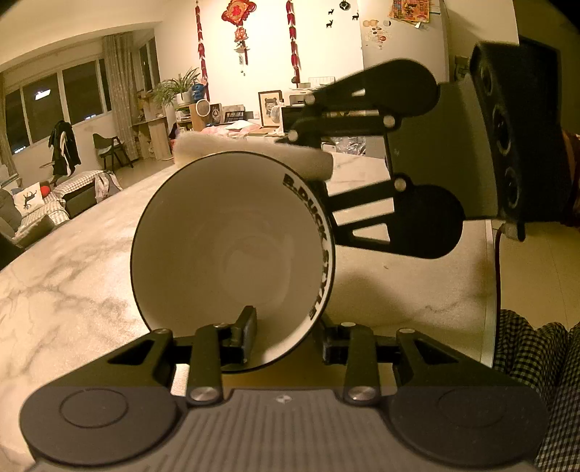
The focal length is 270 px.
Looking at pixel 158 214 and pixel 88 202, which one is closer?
pixel 158 214

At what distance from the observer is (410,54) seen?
1410 millimetres

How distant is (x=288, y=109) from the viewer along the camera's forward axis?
242.8cm

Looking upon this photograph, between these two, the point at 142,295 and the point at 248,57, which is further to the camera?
the point at 248,57

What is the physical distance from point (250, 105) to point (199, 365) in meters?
3.910

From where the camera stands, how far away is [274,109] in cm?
299.3

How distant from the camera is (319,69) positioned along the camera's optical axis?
2518 mm

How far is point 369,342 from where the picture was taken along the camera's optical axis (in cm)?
8.7

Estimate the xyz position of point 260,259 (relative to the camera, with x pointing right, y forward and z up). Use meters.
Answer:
(-0.013, 0.158, -0.004)

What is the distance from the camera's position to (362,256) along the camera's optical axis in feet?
0.831

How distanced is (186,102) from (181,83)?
39.6 centimetres

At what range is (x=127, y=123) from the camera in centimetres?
489.9

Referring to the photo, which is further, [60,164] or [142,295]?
[60,164]

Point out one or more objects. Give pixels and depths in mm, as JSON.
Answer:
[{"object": "marble table", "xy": [73, 275], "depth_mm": 265}, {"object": "potted plant", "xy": [178, 86], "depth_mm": 3687}, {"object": "bowl", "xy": [232, 254], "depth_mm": 162}, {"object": "chair", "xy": [112, 149], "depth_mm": 4254}]

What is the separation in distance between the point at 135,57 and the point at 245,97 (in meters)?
3.791

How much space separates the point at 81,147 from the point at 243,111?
3.662 meters

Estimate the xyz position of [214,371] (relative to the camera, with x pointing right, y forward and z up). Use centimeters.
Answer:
(-2.0, 7.2, -3.4)

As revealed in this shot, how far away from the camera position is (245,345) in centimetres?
10.5
